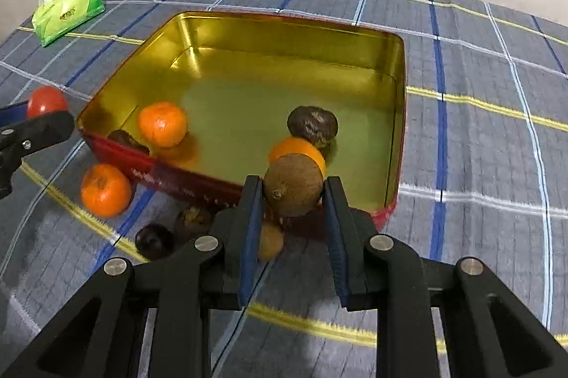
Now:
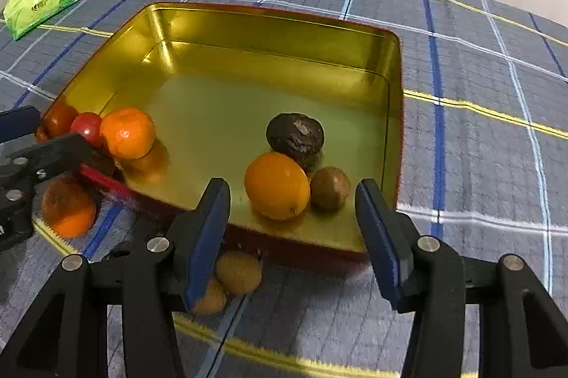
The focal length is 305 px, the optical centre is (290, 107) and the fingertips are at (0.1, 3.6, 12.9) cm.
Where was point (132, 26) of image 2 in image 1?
[162, 33]
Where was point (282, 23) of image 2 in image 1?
[299, 30]
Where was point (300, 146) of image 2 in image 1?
[317, 132]
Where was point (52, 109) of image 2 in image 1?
[88, 107]
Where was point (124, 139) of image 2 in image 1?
[161, 127]
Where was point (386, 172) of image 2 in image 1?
[393, 157]
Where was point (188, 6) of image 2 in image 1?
[213, 15]
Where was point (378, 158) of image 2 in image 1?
[386, 144]
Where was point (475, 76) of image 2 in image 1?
[476, 74]
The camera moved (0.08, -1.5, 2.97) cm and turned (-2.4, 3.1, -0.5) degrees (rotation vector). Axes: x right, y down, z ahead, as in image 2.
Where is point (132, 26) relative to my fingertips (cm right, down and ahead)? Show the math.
Match in image 1: (162, 33)
Lens distortion: too large to triangulate
Depth ~ 24.7 cm
Right of the camera ~ -14.7 cm
Down from the camera ~ -7.5 cm
Offset = (right, down, depth) - fingertips = (-14.7, -7.5, 24.7) - (0.1, 3.6, 12.9) = (-14.8, -11.1, 11.8) cm
Would the fingertips close on that exact spot? no
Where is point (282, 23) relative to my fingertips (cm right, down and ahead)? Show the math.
Match in image 1: (299, 30)
Lens distortion: small
Corrected for the turn = (299, 30) rotated by (2.4, -3.1, 0.5) degrees = (283, 16)
Disparity in y = 16 - 23 = -7 px, too small to triangulate
Depth ~ 25.3 cm
Right of the camera ~ -0.7 cm
Down from the camera ~ -7.2 cm
Offset = (right, down, depth) - fingertips = (-0.7, -7.2, 25.3) - (0.1, 3.6, 12.9) = (-0.8, -10.8, 12.4) cm
Would the fingertips close on that exact spot? no
